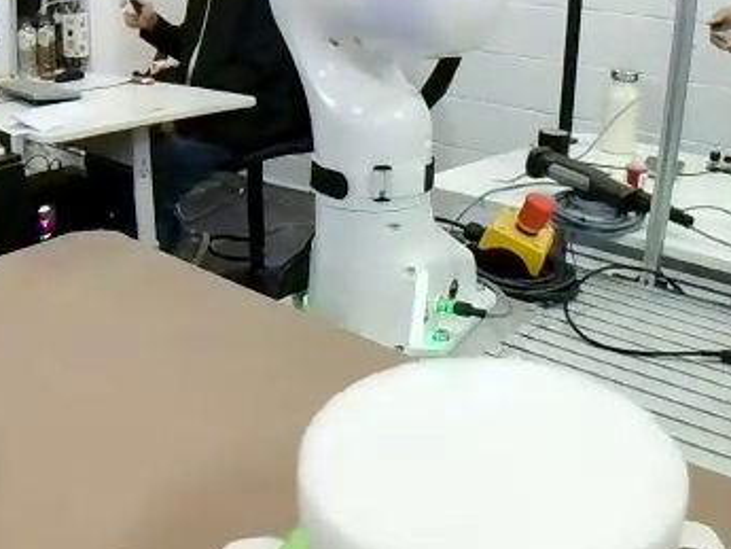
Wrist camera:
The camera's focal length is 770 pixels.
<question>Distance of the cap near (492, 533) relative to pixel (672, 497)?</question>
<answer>2.4 cm</answer>
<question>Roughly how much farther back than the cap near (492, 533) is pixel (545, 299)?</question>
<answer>78.3 cm</answer>
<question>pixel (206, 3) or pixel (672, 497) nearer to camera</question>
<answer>Pixel (672, 497)</answer>
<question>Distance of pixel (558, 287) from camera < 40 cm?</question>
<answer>Nope</answer>
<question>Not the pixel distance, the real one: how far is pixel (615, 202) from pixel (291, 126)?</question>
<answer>161.8 cm</answer>
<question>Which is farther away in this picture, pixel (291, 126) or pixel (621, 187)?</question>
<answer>Pixel (291, 126)</answer>
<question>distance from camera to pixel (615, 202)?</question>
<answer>98.8 cm</answer>
